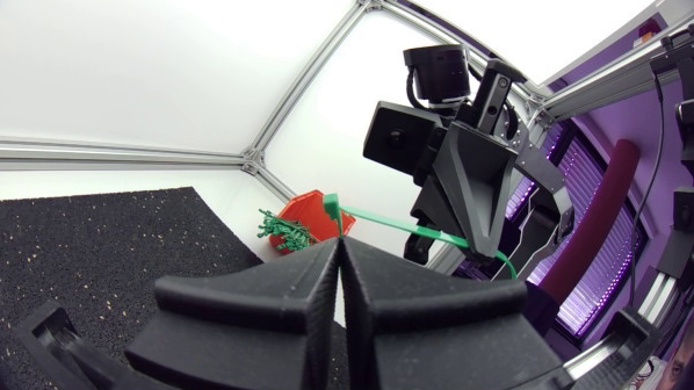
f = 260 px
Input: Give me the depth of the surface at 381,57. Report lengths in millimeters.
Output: About 779 millimeters.
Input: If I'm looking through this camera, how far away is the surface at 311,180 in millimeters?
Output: About 864 millimeters.
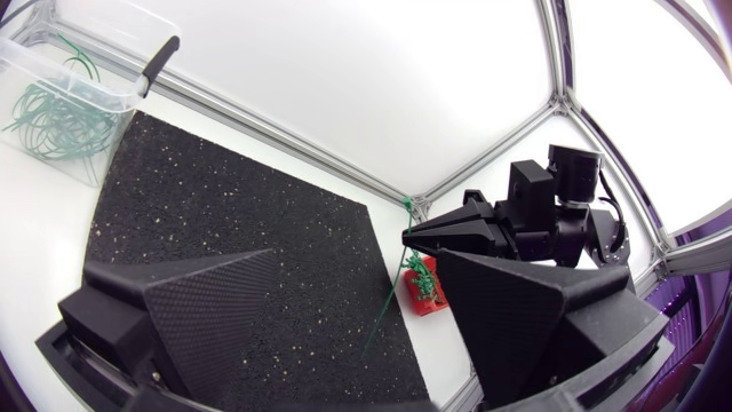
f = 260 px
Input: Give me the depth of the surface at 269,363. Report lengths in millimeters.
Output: About 264 millimeters.
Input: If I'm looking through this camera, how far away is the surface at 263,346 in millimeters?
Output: About 275 millimeters.
